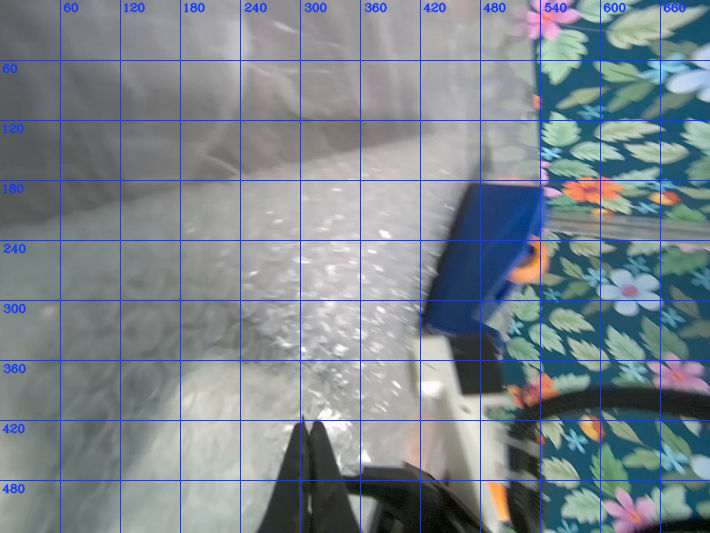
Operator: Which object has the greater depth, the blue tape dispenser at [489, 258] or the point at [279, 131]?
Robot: The blue tape dispenser at [489, 258]
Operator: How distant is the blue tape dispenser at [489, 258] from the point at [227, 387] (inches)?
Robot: 9.7 inches
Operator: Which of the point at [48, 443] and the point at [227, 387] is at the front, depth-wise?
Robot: The point at [48, 443]
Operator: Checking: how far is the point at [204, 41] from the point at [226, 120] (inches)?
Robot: 1.0 inches
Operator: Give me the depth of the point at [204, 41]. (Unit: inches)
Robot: 4.0 inches
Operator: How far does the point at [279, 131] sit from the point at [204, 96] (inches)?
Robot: 1.4 inches
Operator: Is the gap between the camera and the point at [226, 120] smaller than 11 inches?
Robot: Yes
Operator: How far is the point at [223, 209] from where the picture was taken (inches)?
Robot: 4.6 inches
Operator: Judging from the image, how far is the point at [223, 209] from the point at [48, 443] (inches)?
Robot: 3.8 inches
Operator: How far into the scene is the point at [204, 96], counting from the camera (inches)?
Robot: 4.1 inches
